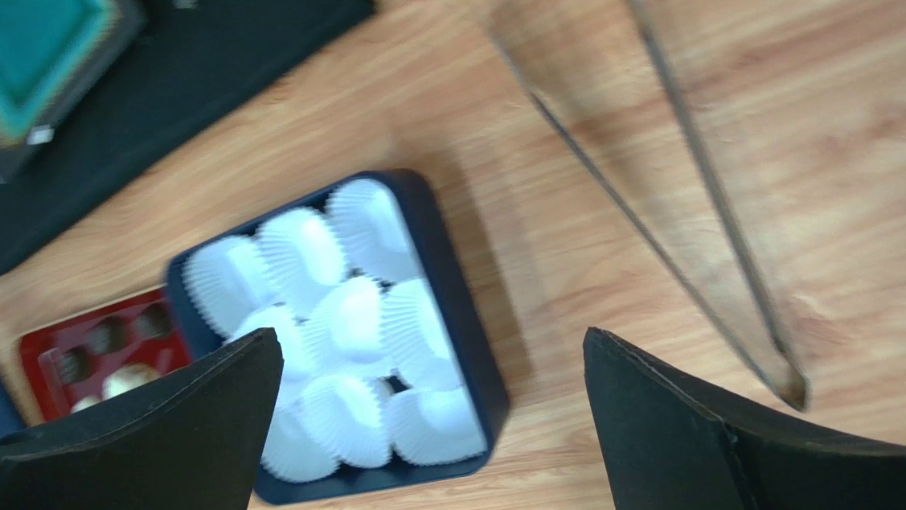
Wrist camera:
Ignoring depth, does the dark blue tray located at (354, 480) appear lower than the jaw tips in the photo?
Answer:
yes
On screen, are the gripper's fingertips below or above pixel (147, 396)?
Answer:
above
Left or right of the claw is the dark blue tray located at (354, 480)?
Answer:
left
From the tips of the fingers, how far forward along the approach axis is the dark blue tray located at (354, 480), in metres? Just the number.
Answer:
0.037
